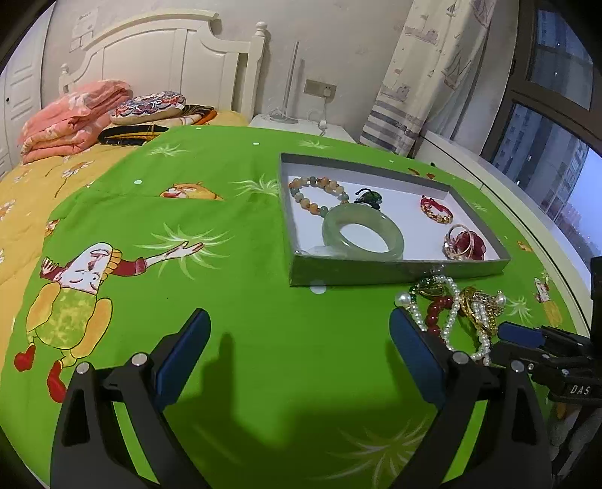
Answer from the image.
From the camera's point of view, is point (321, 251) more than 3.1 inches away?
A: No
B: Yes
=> B
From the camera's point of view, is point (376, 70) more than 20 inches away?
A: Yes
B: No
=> A
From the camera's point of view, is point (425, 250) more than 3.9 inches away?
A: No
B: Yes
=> B
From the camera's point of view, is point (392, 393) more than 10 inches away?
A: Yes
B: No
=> B
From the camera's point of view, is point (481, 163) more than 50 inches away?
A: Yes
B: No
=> B
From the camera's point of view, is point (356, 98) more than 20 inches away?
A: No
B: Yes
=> B
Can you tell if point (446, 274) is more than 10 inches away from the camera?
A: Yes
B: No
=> B
